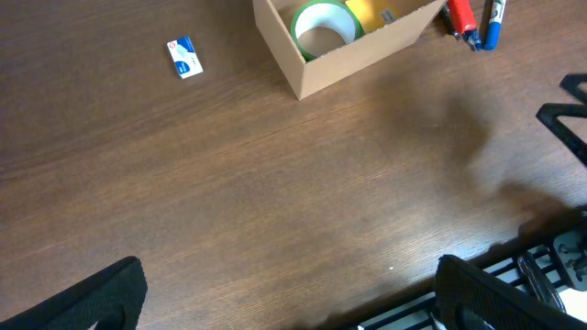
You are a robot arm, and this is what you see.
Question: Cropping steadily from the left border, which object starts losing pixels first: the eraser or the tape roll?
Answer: the eraser

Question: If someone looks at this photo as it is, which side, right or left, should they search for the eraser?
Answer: left

